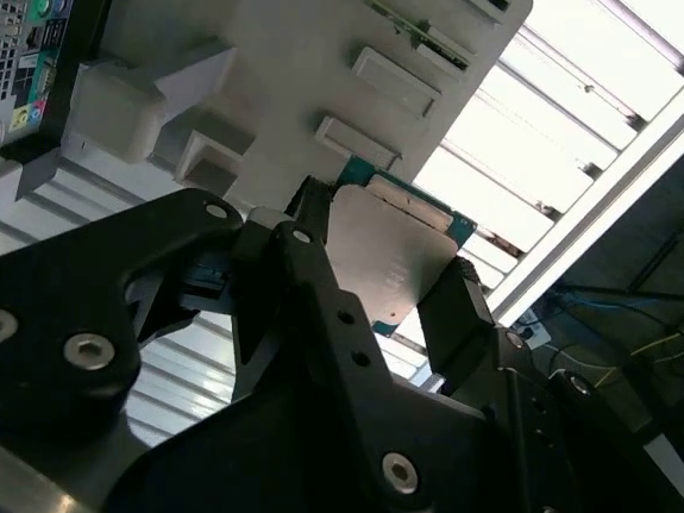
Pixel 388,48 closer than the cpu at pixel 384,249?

Nope

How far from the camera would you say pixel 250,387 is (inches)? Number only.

3.9

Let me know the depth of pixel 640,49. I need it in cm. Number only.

28.6

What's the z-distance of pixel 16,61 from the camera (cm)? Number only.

25.8

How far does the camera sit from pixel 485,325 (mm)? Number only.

128

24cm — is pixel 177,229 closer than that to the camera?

Yep

